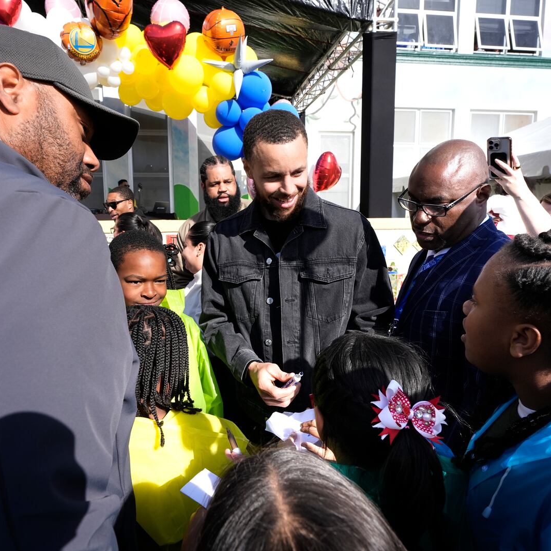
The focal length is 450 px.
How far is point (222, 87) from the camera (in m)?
4.918
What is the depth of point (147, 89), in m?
4.965
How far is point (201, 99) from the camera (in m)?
5.074
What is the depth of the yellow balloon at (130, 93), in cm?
512.9
